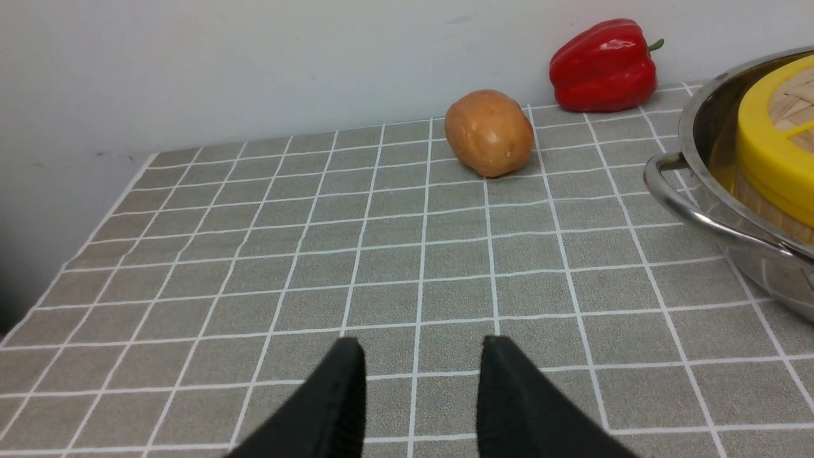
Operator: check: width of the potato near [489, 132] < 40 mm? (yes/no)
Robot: no
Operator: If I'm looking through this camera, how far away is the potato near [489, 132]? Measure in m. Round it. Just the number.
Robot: 0.44
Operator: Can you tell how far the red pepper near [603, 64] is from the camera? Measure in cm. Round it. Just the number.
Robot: 50
